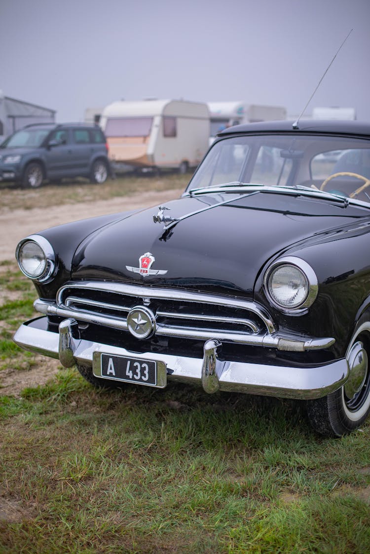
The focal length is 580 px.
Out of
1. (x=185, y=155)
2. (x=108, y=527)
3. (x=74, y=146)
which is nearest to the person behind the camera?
(x=108, y=527)

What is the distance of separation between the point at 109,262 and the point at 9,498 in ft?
3.97

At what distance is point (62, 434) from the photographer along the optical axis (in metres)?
3.06

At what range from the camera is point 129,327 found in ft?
9.32

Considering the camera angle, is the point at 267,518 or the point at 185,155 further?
the point at 185,155

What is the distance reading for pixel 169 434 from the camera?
3000 millimetres

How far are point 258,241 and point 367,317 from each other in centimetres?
68

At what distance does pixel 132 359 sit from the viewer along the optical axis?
2777mm

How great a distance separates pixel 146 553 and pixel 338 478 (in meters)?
0.95

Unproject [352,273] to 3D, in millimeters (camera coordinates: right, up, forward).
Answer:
(788, 19, 2711)

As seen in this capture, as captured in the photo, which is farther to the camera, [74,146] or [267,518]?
[74,146]

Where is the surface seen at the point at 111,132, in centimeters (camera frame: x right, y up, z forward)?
(-231, 453, 1805)

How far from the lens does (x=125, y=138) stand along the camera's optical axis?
58.2 ft

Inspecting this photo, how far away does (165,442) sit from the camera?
2.94 meters

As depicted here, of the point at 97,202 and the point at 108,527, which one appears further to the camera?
the point at 97,202

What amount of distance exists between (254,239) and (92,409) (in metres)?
1.43

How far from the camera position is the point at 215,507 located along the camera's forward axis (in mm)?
2410

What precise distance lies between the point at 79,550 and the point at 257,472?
89 centimetres

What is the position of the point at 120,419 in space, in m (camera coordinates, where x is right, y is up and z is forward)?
(-0.36, -0.80, 3.24)

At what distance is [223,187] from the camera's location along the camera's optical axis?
388 centimetres

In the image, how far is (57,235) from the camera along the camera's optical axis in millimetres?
3355

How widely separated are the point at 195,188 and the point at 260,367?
1.82m

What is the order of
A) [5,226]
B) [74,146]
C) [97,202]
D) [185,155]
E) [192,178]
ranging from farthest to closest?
[185,155] > [74,146] > [97,202] > [5,226] > [192,178]
